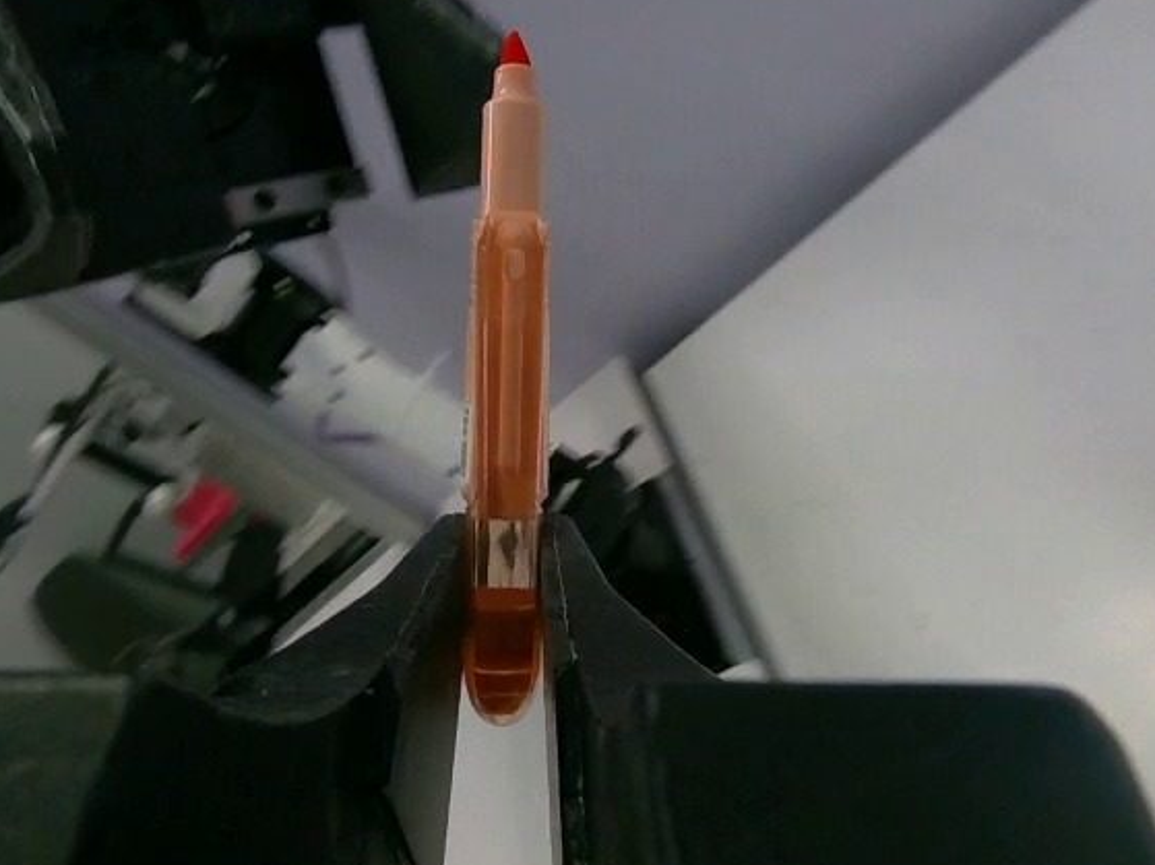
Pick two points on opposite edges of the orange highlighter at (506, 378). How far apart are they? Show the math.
Real size ≈ 12.6 cm
Edges: (504, 723), (509, 36)
Size in pixels = √((509 − 504)² + (723 − 36)²) = 687 px
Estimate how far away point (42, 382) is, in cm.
224.0
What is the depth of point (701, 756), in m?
0.03
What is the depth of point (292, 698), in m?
0.07
